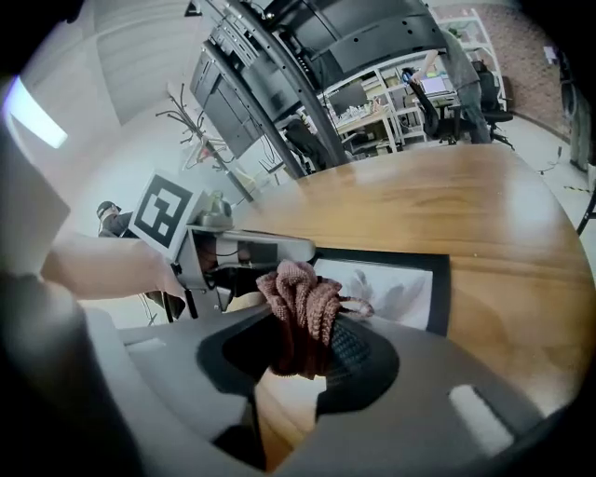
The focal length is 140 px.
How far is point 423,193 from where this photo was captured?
0.162 metres

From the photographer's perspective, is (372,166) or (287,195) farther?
(287,195)

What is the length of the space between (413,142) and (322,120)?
2696 mm

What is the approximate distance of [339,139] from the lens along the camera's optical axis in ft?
1.292

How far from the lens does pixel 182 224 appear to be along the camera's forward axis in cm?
9.3

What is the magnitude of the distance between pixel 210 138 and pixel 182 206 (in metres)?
1.127

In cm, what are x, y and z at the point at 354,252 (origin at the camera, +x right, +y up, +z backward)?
(6.0, -1.8, -15.1)

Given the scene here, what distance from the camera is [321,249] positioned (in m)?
0.181

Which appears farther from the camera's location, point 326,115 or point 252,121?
point 252,121

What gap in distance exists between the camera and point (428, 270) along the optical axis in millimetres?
93

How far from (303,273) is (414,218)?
0.513 ft

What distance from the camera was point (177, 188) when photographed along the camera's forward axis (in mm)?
89

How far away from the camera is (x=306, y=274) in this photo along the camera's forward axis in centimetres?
9.4

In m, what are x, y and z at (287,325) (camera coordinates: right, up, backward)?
(-0.009, -0.060, -0.085)

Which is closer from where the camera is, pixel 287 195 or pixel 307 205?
pixel 307 205

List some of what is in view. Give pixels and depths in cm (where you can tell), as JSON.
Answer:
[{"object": "bunched reddish-brown knitted cloth", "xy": [303, 303], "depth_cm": 8.7}, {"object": "wooden bench", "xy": [447, 200]}]

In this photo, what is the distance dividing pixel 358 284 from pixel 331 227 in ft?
0.381

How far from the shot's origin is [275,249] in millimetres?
136
